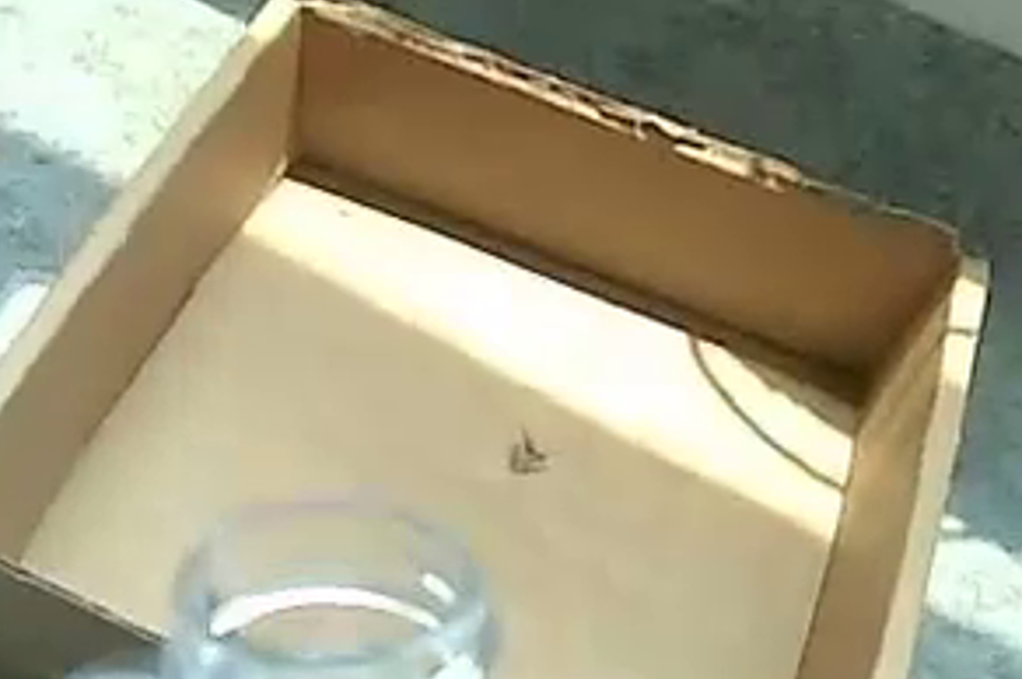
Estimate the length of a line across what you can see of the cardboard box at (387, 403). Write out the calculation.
Real size ≈ 15.4 cm
Edge pixels: (46, 305), (930, 559)
Apparent size = √((930 - 46)² + (559 - 305)²) = 920 px
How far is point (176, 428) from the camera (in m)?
0.31
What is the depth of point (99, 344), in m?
0.29
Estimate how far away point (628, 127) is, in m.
0.32
